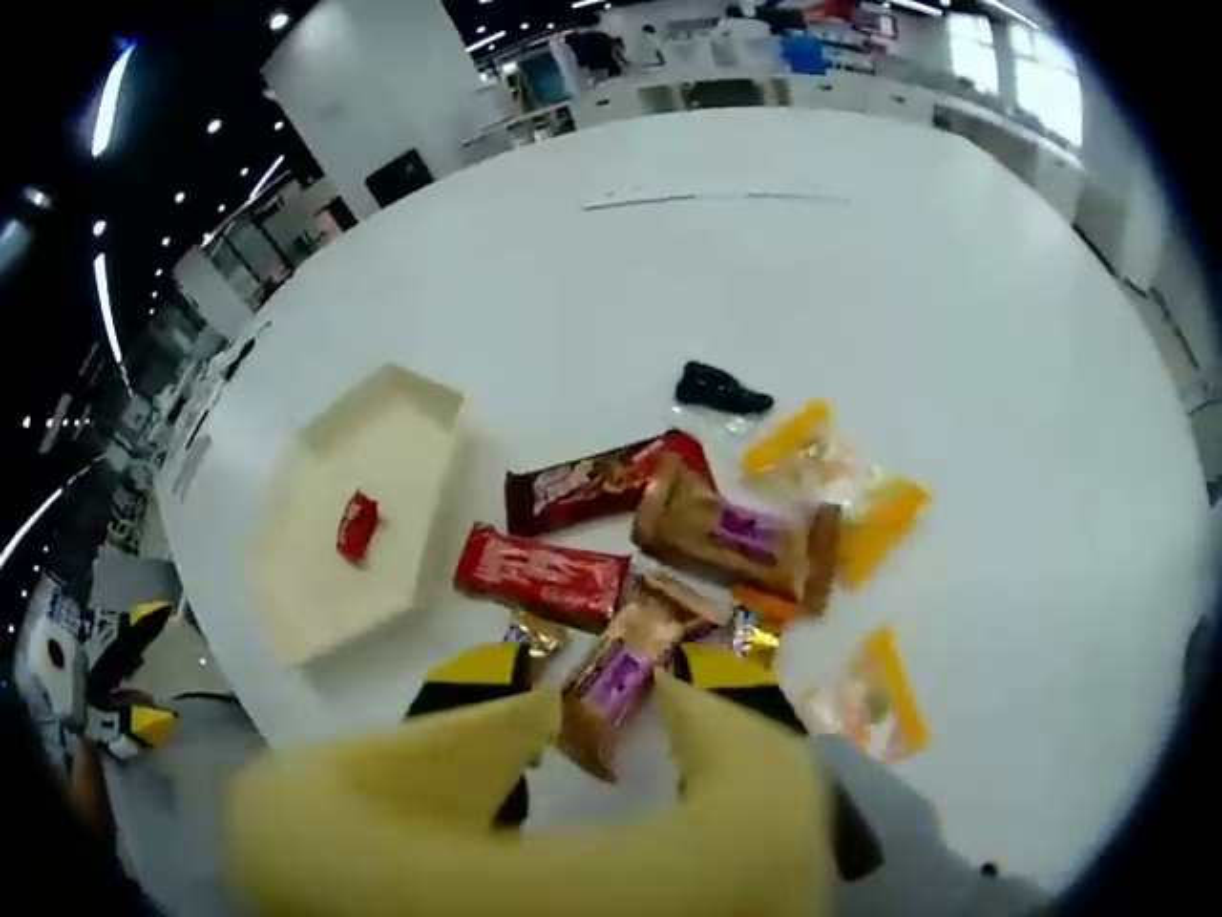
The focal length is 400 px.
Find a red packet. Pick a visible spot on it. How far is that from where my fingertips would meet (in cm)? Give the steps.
Where the fingertips would meet: at (635, 633), depth ≈ 12.8 cm
Red packet: at (566, 583), depth ≈ 15.9 cm
Forward = object depth - fingertip depth = 15.9 - 12.8 = 3.1 cm
Right of the fingertips ≈ -2.6 cm
Down from the fingertips ≈ -0.9 cm
Total distance = √(forward² + right² + down²) = √(3.1² + (-2.6)² + (-0.9)²) = 4.1 cm
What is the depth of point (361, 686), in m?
0.17
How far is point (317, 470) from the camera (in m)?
0.27
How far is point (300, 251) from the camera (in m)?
4.00
